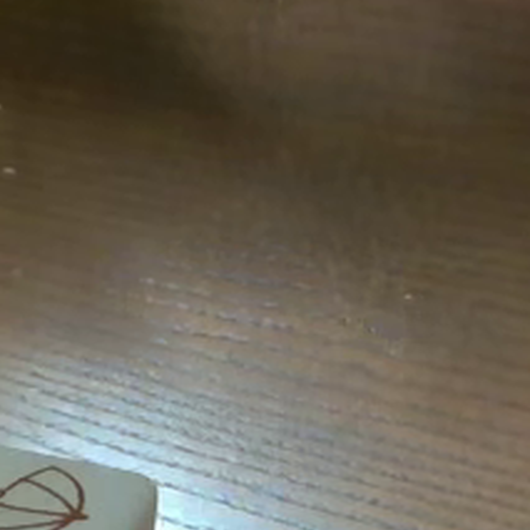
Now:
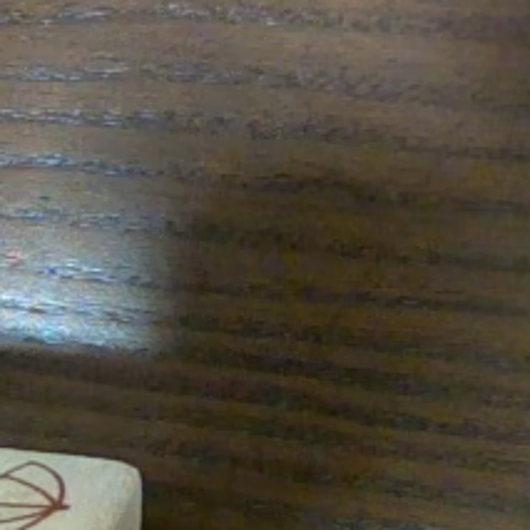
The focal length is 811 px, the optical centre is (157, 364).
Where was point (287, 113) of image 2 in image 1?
[340, 334]
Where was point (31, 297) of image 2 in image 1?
[216, 395]
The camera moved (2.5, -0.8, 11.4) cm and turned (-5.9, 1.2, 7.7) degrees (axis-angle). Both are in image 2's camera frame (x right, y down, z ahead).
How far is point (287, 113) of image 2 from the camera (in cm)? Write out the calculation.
Same point in image 1: (340, 334)
Lens distortion: small
Corrected for the turn = (340, 334) rotated by (5.9, -1.2, -7.7) degrees = (313, 227)
Parallax in y = 227 − 113 = 114 px
Pixels from centre = 227 − 364 = -137 px
Depth = (focal length × move down − pixels from centre × move ahead) ÷ parallax = (811 × (-0.8) − (-137) × 11.4) ÷ 114 = (-648.8 − (-1561.8)) ÷ 114 = 913 ÷ 114 = 8.0 cm
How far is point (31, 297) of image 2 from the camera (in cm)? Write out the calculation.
Same point in image 1: (216, 395)
Lens distortion: small
Corrected for the turn = (216, 395) rotated by (5.9, -1.2, -7.7) degrees = (197, 305)
Parallax in x = 197 − 31 = 166 px
Pixels from centre = 197 − 157 = 40 px
Depth = (focal length × move right − pixels from centre × move ahead) ÷ parallax = (811 × 2.5 − 40 × 11.4) ÷ 166 = (2027.5 − 456) ÷ 166 = 1571.5 ÷ 166 = 9.5 cm
